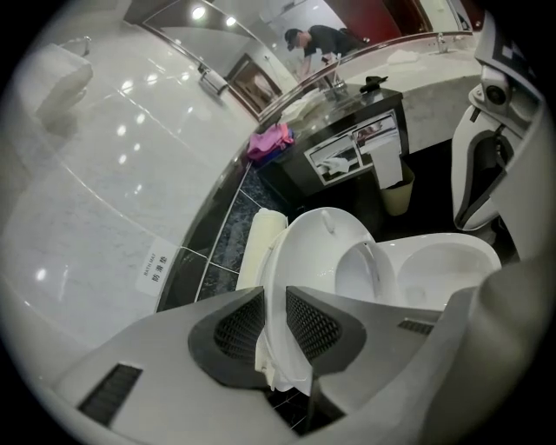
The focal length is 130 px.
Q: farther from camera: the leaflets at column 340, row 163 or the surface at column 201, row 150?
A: leaflets at column 340, row 163
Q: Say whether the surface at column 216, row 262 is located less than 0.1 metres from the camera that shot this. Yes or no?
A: no
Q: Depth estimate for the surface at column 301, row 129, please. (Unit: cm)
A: 44.0
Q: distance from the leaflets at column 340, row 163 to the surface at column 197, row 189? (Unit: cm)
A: 43.9
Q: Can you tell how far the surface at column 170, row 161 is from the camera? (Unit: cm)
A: 23.7
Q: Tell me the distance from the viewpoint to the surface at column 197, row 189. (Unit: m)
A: 0.282
